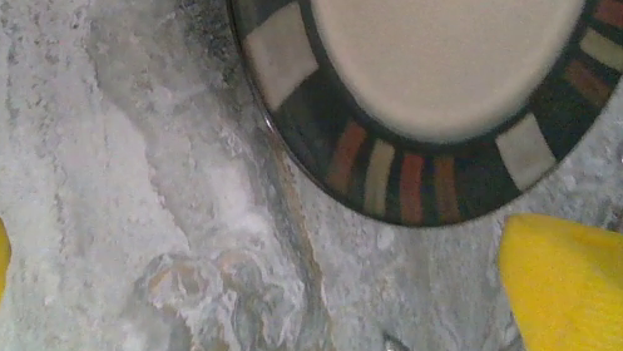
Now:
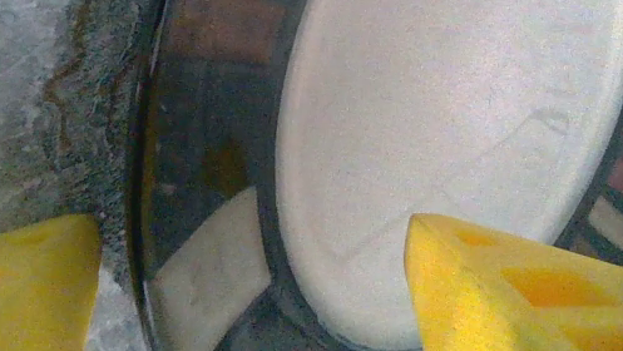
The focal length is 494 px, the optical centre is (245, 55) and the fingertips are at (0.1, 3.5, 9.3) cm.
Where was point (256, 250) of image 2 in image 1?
[304, 44]
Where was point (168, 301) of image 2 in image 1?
[255, 58]
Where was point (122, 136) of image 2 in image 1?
out of view
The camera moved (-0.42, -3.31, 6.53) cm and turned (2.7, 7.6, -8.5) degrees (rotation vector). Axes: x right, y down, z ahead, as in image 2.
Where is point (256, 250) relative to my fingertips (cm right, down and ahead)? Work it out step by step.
Same point in image 1: (304, 44)
Lens distortion: small
With the camera's turn undone = (304, 44) rotated by (-2.7, -7.6, 8.5) degrees = (238, 71)
Disparity in y = 71 − 250 = -179 px
Pixels from centre = 71 − 55 = 16 px
Depth = (focal length × move down − pixels from centre × move ahead) / disparity = (494 × (-3.31) − 16 × 6.53) / (-179) = (-1635.14 − 104.48) / (-179) = -1739.62 / (-179) = 9.7 cm
Right of the camera = (x − centre x) × depth / focal length = (256 − 245) × 9.7 / 494 = 0.2 cm
Down from the camera = (y − centre y) × depth / focal length = (250 − 55) × 9.7 / 494 = 3.8 cm
From the fingertips = (right, down, depth) − fingertips = (0.2, 3.8, 9.7) − (0.1, 3.5, 9.3) = (0.1, 0.3, 0.4) cm
If I closed now, would that point be between the fingertips? yes
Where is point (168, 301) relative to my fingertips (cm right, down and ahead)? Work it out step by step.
Same point in image 1: (255, 58)
Lens distortion: small
With the camera's turn undone = (255, 58) rotated by (-2.7, -7.6, 8.5) degrees = (187, 78)
Disparity in y = 78 − 301 = -223 px
Pixels from centre = 78 − 55 = 23 px
Depth = (focal length × move down − pixels from centre × move ahead) / disparity = (494 × (-3.31) − 23 × 6.53) / (-223) = (-1635.14 − 150.19) / (-223) = -1785.33 / (-223) = 8.0 cm
Right of the camera = (x − centre x) × depth / focal length = (168 − 245) × 8.0 / 494 = -1.2 cm
Down from the camera = (y − centre y) × depth / focal length = (301 − 55) × 8.0 / 494 = 4.0 cm
From the fingertips = (right, down, depth) − fingertips = (-1.2, 4.0, 8.0) − (0.1, 3.5, 9.3) = (-1.3, 0.5, -1.3) cm
If I closed now, would that point be between the fingertips? yes
